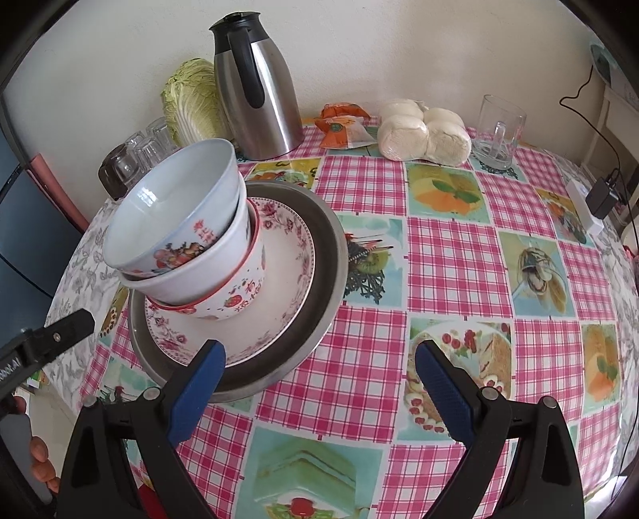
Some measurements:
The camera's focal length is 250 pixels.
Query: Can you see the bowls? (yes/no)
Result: Yes
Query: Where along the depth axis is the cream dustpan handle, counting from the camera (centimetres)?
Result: Not visible
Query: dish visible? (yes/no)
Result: Yes
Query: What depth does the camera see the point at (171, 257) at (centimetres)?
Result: 11.0 centimeters
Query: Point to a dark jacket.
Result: Not in frame
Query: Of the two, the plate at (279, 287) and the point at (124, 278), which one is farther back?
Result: The plate at (279, 287)
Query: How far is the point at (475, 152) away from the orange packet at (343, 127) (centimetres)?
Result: 23.7 centimeters
